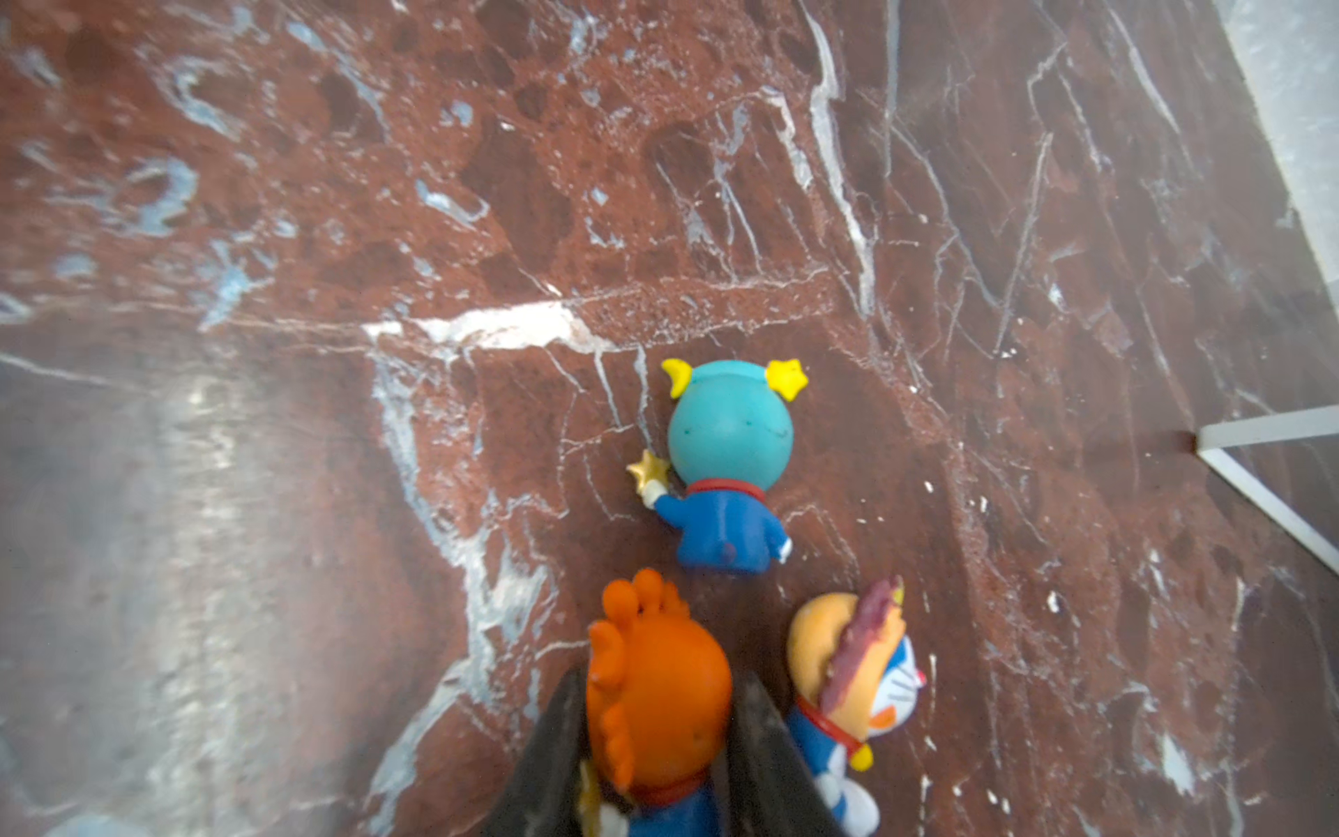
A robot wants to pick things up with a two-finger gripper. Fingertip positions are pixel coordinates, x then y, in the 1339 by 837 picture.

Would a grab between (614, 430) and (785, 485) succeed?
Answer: Yes

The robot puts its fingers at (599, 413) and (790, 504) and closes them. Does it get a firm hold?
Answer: Yes

